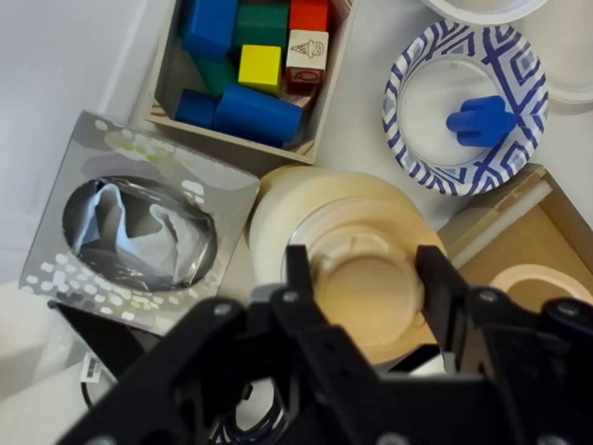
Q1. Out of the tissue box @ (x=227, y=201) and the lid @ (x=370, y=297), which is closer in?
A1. The lid.

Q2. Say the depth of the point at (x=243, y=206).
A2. 11.1 inches.

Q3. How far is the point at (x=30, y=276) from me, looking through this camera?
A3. 10.5 inches.

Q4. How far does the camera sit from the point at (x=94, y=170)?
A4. 10.3 inches.

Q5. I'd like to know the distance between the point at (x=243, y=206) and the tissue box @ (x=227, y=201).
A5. 0.4 inches.

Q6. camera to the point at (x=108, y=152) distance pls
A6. 10.3 inches.

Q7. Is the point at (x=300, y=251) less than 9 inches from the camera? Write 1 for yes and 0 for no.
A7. 1

